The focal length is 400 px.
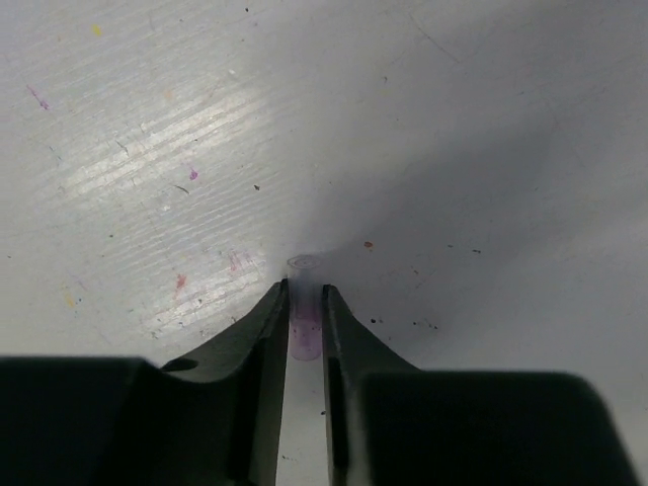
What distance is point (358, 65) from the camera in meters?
0.12

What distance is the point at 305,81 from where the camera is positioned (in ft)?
0.42

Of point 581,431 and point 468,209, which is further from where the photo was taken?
point 468,209

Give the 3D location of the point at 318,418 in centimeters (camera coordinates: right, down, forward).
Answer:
(-0.2, 7.4, 16.9)

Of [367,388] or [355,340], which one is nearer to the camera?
[367,388]

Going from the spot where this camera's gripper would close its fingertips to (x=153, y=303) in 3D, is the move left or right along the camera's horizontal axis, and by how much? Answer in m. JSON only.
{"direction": "left", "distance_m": 0.060}

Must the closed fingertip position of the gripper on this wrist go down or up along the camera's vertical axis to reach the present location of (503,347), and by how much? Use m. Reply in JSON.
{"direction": "down", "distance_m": 0.022}

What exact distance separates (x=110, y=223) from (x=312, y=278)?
7.7cm

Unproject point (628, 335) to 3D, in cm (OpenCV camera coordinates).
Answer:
(11.8, 3.5, 15.1)

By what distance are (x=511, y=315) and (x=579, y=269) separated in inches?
1.14

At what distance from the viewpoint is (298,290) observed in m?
0.15

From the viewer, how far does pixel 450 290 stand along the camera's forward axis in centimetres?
14.8

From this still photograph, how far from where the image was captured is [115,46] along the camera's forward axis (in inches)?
4.93

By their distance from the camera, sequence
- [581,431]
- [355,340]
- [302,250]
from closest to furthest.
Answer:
[581,431] < [355,340] < [302,250]

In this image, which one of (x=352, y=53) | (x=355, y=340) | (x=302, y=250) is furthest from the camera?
(x=302, y=250)

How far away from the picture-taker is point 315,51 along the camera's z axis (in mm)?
124

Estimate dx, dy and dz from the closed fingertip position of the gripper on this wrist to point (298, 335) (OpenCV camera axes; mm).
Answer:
(-4, 18, 6)

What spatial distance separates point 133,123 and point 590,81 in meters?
0.15

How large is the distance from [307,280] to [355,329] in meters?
0.05

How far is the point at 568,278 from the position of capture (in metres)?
0.14

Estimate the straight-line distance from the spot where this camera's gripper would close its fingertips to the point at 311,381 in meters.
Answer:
0.04

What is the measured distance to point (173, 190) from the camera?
14.0 cm

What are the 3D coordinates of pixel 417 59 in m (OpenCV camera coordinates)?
(0.030, -0.058, 0.123)

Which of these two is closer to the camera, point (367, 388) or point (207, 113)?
point (367, 388)

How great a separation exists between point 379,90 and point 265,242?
0.07m

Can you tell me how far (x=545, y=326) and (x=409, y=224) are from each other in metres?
0.07

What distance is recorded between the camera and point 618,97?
125 millimetres
